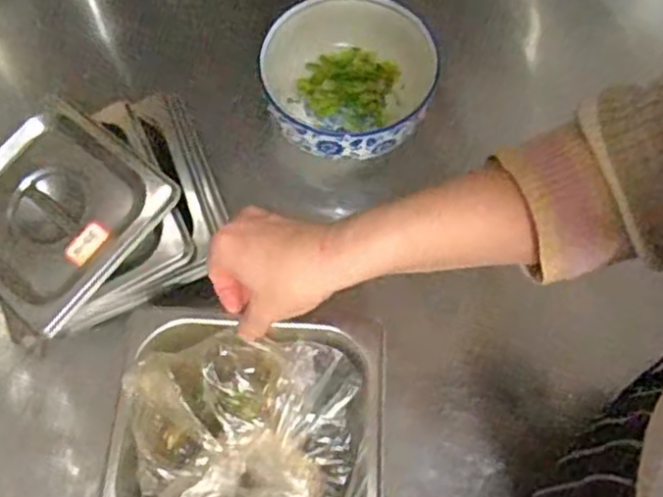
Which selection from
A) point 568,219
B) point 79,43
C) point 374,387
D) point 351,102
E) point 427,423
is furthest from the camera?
point 79,43

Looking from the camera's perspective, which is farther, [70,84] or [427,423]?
[70,84]

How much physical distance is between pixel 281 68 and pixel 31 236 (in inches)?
10.99

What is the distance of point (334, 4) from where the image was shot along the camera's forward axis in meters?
0.667

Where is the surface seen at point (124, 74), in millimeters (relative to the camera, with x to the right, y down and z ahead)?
(-240, -200, 850)

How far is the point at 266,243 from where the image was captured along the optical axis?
43.6 centimetres

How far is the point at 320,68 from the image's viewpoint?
682 mm

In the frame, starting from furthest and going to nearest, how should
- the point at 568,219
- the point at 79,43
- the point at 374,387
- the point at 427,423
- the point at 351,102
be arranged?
1. the point at 79,43
2. the point at 351,102
3. the point at 427,423
4. the point at 374,387
5. the point at 568,219

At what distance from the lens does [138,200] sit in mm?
590

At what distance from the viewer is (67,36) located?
0.808 meters

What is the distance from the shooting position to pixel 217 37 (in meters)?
0.858

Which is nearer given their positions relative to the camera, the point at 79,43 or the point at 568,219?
the point at 568,219

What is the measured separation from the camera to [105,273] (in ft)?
1.880

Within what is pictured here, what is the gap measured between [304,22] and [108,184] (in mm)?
234

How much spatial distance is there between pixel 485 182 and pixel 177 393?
23.4 centimetres

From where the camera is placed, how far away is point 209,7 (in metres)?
0.838

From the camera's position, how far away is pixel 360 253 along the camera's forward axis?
16.08 inches

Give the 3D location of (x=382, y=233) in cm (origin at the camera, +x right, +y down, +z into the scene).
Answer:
(2.8, -0.8, 40.3)

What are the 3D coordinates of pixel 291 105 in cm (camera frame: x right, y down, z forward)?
(-3.7, -13.0, 67.9)

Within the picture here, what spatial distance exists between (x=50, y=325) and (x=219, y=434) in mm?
181

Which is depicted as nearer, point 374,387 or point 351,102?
point 374,387

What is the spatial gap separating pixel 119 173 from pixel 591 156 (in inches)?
15.00

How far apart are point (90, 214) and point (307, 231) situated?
24.9 cm
